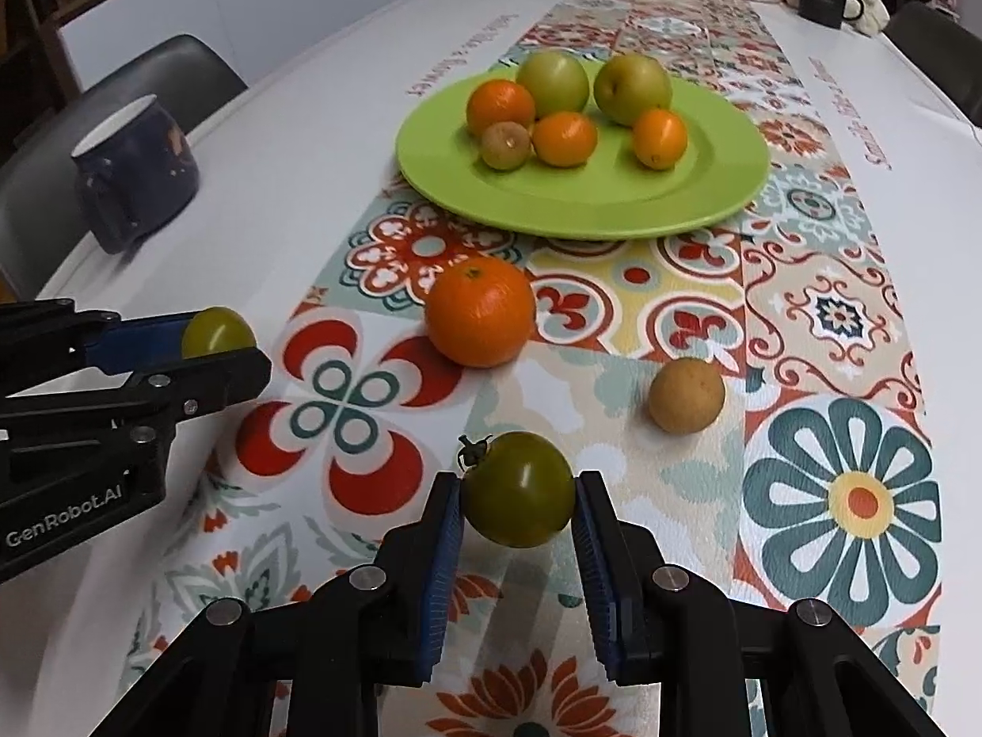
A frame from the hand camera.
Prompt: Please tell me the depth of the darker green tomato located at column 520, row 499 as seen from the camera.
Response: 106 mm from the camera.

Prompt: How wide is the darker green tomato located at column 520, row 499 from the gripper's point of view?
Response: Roughly 26 mm.

